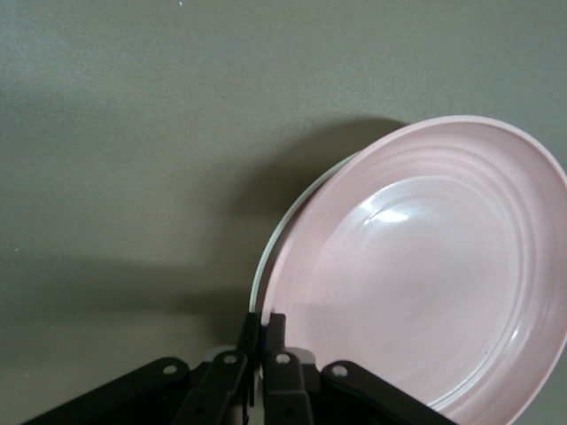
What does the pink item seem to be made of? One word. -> Plastic
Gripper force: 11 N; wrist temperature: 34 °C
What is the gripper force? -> The gripper force is 11 N.
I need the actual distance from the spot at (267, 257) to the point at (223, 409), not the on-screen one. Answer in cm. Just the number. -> 9.8
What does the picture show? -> A black gripper is at the rim of a shiny pink plate, with a paler rim showing beneath it, on a plain greenish-grey surface.
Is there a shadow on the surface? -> Yes, there is.
